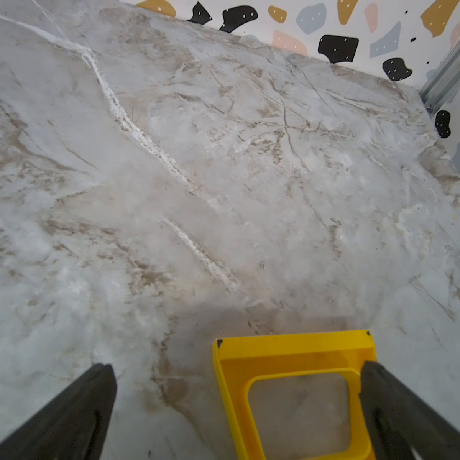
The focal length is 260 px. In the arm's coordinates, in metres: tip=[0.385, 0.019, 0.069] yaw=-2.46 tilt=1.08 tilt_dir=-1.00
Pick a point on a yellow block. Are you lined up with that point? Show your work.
Yellow block: pixel (249, 360)
Where the gripper would land, going straight down: (223, 386)
Gap right in the image ≈ 0.014 m
Gap up in the image ≈ 0.012 m
Image right, in the arm's axes = (cos(yaw), sin(yaw)) = (cos(-2.46), sin(-2.46)) = (-0.777, -0.630)
Image up, in the arm's axes = (-sin(yaw), cos(yaw)) = (0.630, -0.777)
Move = gap right × image right + gap up × image up = 0.014 × (-0.777, -0.630) + 0.012 × (0.630, -0.777) = (-0.003, -0.018) m
Goal = tip + move = (0.385, 0.019) + (-0.003, -0.018) = (0.382, 0.001) m
Distance to move = √((-0.003)² + (-0.018)²) = 0.018 m
Lined up (within 0.02 m)? 0.018 < 0.02, so yes
